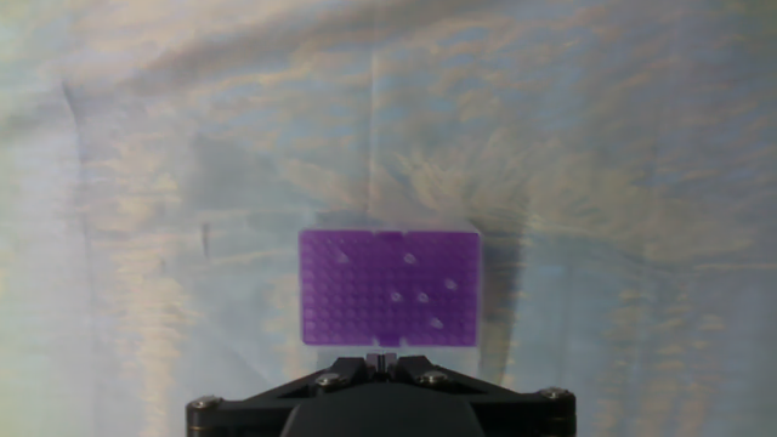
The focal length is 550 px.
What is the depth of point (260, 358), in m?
0.419
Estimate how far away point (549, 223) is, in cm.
40.4
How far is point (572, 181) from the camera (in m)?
0.399
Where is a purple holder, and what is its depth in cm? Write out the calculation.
Pixel: (390, 283)
Edges: (302, 287), (478, 290)
Size in pixels = √((478 − 302)² + (290 − 287)²) = 176 px
True size ≈ 11.7 cm
Distance = focal length × true size ÷ size in pixels = 550 × 11.7 ÷ 176 = 36.6 cm
